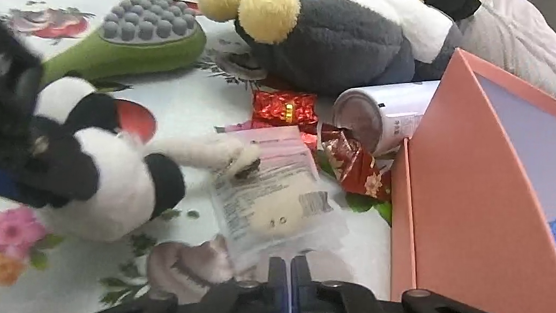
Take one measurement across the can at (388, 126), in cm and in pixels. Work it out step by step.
True size ≈ 5.5 cm
Endpoints: (384, 85), (391, 150)
Size in the image = √((391 − 384)² + (150 − 85)²) = 65 px
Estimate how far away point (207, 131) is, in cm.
30.5
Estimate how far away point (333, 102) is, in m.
0.362
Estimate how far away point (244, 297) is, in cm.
10.4
